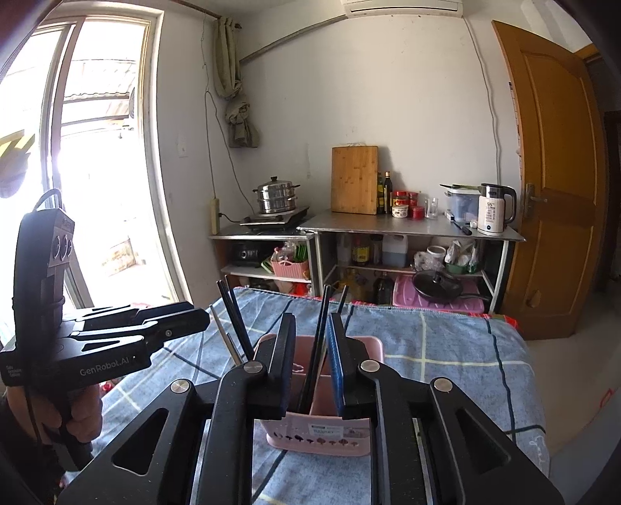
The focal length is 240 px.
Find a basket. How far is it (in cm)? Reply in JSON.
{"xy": [285, 269], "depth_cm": 134.9}
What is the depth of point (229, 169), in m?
1.531
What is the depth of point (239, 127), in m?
1.504
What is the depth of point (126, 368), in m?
0.089
